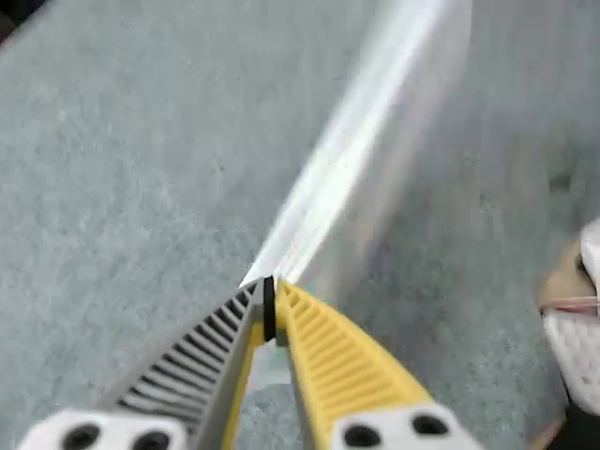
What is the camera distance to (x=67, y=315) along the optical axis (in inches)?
13.16

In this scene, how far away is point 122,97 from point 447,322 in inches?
13.22

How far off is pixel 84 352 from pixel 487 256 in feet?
0.997

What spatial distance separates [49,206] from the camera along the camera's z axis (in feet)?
1.212

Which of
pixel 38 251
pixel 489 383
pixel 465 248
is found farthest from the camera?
pixel 38 251

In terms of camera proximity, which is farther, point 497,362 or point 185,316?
point 185,316

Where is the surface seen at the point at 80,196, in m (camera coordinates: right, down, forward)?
(-0.180, -0.020, 0.368)

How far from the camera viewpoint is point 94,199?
365 mm

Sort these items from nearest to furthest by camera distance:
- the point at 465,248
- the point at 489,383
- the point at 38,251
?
the point at 489,383
the point at 465,248
the point at 38,251

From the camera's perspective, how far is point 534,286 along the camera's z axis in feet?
0.958

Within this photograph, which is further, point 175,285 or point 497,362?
point 175,285

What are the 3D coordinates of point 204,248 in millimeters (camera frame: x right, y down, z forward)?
(-67, 23, 335)

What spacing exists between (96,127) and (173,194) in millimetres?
107

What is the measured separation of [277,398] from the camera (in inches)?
11.50

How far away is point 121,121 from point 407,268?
0.279 metres

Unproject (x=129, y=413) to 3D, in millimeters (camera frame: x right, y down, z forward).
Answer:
(-29, 35, 78)

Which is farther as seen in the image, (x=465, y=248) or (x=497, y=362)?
(x=465, y=248)

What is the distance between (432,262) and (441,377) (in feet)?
0.252

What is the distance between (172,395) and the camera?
8.3 centimetres

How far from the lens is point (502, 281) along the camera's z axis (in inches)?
11.66

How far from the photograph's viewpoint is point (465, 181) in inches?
12.70

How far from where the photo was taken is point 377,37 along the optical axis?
376 mm

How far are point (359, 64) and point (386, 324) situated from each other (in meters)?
0.220
